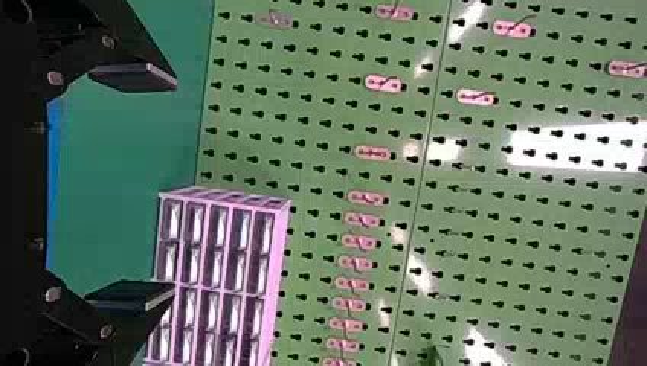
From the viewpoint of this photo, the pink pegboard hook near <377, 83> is 70 cm away.
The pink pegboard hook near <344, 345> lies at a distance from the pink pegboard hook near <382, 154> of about 45 cm.
